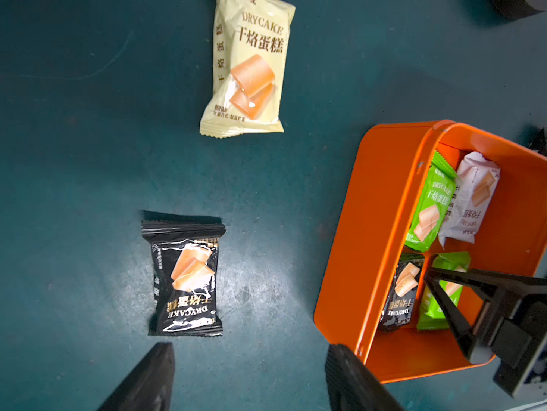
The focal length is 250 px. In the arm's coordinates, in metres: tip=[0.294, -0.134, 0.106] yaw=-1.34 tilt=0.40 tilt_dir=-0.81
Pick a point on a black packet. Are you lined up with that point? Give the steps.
Black packet: pixel (184, 243)
Spot straight below the gripper: (210, 267)
Gap right in the image ~ -0.016 m
Gap up in the image ~ 0.018 m
Image right, in the arm's axes = (cos(yaw), sin(yaw)) = (cos(-1.34), sin(-1.34)) = (0.229, -0.973)
Image up, in the arm's axes = (-sin(yaw), cos(yaw)) = (0.973, 0.229)
Move = gap right * image right + gap up * image up = -0.016 * (0.229, -0.973) + 0.018 * (0.973, 0.229) = (0.014, 0.020) m
Target = tip + move = (0.294, -0.134) + (0.014, 0.020) = (0.308, -0.114) m
Length of the move = sqrt(0.014**2 + 0.020**2) = 0.024 m
Lined up (within 0.02 m)? 0.024 >= 0.02, so no
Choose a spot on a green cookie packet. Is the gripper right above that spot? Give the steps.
Green cookie packet: pixel (440, 184)
Spot straight below the gripper: (210, 267)
Gap right in the image ~ 0.203 m
Gap up in the image ~ 0.043 m
Image right, in the arm's axes = (cos(yaw), sin(yaw)) = (cos(-1.34), sin(-1.34)) = (0.229, -0.973)
Image up, in the arm's axes = (-sin(yaw), cos(yaw)) = (0.973, 0.229)
Move = gap right * image right + gap up * image up = 0.203 * (0.229, -0.973) + 0.043 * (0.973, 0.229) = (0.088, -0.188) m
Target = tip + move = (0.294, -0.134) + (0.088, -0.188) = (0.382, -0.322) m
Length of the move = sqrt(0.088**2 + (-0.188)**2) = 0.208 m
Lined up (within 0.02 m)? 0.208 >= 0.02, so no
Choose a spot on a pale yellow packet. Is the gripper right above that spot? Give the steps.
Pale yellow packet: pixel (251, 25)
Spot straight below the gripper: (210, 267)
Gap right in the image ~ 0.027 m
Gap up in the image ~ 0.132 m
Image right, in the arm's axes = (cos(yaw), sin(yaw)) = (cos(-1.34), sin(-1.34)) = (0.229, -0.973)
Image up, in the arm's axes = (-sin(yaw), cos(yaw)) = (0.973, 0.229)
Move = gap right * image right + gap up * image up = 0.027 * (0.229, -0.973) + 0.132 * (0.973, 0.229) = (0.135, 0.004) m
Target = tip + move = (0.294, -0.134) + (0.135, 0.004) = (0.429, -0.130) m
Length of the move = sqrt(0.135**2 + 0.004**2) = 0.135 m
Lined up (within 0.02 m)? 0.135 >= 0.02, so no
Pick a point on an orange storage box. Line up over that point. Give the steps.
Orange storage box: pixel (405, 354)
Spot straight below the gripper: (210, 267)
Gap right in the image ~ 0.171 m
Gap up in the image ~ -0.100 m
Image right, in the arm's axes = (cos(yaw), sin(yaw)) = (cos(-1.34), sin(-1.34)) = (0.229, -0.973)
Image up, in the arm's axes = (-sin(yaw), cos(yaw)) = (0.973, 0.229)
Move = gap right * image right + gap up * image up = 0.171 * (0.229, -0.973) + (-0.100) * (0.973, 0.229) = (-0.058, -0.189) m
Target = tip + move = (0.294, -0.134) + (-0.058, -0.189) = (0.236, -0.323) m
Length of the move = sqrt((-0.058)**2 + (-0.189)**2) = 0.198 m
Lined up before the move (within 0.02 m)? 0.198 >= 0.02, so no
